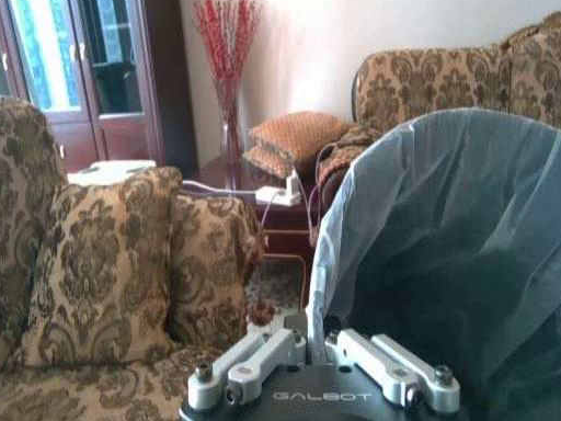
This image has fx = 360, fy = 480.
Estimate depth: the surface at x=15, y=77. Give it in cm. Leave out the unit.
241.8
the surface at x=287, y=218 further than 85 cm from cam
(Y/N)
Y
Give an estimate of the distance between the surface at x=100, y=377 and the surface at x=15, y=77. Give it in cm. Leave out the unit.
222.0
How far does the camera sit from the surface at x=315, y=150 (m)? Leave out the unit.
1.860
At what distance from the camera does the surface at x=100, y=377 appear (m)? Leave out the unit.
0.919
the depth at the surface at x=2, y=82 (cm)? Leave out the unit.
249.0
